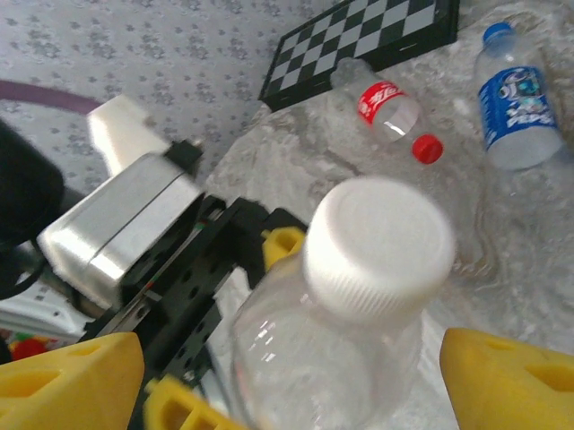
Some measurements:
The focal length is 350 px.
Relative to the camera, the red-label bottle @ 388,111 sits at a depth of 41.5 cm.
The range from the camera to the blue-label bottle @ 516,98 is 30.7 cm.
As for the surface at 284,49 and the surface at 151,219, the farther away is the surface at 284,49.
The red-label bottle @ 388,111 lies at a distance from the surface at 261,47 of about 45.5 cm.
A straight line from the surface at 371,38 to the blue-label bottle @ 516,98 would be 29.1 cm long.
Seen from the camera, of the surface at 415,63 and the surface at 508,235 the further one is the surface at 415,63.
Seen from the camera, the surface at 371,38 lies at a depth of 53.2 cm.
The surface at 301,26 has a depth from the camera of 71.1 cm.
